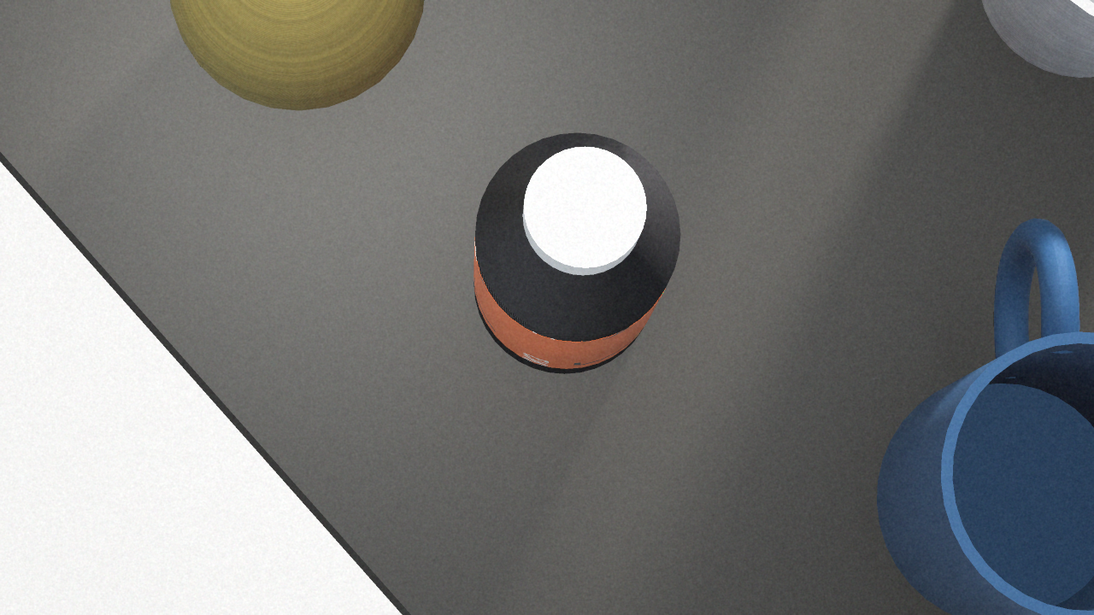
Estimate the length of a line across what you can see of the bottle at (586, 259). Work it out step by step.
True size ≈ 5.2 cm
Edge pixels: (479, 209), (661, 295)
Apparent size = √((661 − 479)² + (295 − 209)²) = 201 px
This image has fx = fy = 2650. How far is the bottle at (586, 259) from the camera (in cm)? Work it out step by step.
Depth = focal length × true size / apparent size = 2650 × 5.2 / 201 = 68.6 cm
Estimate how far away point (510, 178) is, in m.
0.681
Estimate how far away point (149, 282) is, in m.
0.779
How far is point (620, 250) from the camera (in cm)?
64.7
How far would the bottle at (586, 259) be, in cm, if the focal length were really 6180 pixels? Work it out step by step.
Depth = focal length × true size / apparent size = 6180 × 5.2 / 201 = 159.9 cm
